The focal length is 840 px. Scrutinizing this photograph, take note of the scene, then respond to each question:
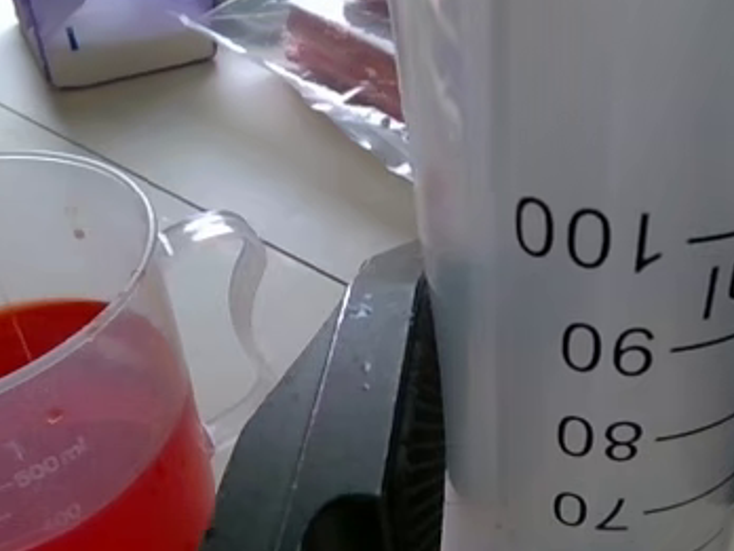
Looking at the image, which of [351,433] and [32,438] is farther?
[32,438]

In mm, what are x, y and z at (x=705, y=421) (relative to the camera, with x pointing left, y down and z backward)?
(-28, 12, -67)

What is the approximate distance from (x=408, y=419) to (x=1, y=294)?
198 millimetres

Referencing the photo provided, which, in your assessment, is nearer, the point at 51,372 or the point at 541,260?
the point at 541,260

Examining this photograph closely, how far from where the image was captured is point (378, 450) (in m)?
0.062

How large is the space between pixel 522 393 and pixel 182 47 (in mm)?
474

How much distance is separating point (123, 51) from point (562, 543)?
1.522 feet

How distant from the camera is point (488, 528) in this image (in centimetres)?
8.2

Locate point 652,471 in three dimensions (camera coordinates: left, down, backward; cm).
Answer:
(-2.4, 1.7, -7.0)

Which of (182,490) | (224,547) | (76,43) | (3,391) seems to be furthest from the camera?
(76,43)

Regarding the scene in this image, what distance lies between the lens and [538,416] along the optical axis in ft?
0.226

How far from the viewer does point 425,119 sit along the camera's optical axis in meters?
0.063

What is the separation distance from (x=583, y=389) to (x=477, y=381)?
0.033 feet

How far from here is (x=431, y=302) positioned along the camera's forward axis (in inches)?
3.01

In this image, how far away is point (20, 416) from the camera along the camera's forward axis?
0.565ft

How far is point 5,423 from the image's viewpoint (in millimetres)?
171

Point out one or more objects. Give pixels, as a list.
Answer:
- clear syringe (623, 205)

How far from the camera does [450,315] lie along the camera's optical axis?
0.236 feet
